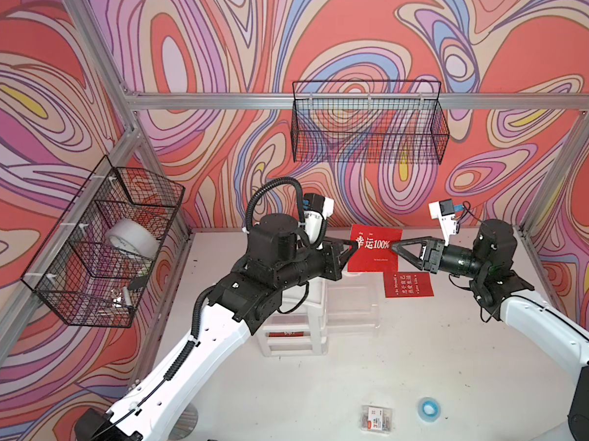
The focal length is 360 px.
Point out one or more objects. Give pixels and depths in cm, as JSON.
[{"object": "blue tape roll", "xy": [430, 409], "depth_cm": 84.8}, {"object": "white tape roll in basket", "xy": [123, 233], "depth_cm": 76.7}]
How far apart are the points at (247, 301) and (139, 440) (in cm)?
19.6
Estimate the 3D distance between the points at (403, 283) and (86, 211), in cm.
81.3
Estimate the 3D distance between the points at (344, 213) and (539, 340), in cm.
78.9
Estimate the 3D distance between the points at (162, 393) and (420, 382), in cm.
64.3
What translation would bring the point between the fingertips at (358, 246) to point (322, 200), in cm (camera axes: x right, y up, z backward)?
-6.5, 7.3, 7.8
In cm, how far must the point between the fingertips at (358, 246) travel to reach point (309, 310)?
18.6
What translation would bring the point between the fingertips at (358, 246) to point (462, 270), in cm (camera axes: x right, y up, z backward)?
20.4, -4.8, -1.4
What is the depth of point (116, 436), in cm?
39.5
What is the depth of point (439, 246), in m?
0.679
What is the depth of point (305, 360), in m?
0.928
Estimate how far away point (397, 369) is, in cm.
91.5
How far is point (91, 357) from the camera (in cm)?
80.9
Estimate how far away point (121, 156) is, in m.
0.862
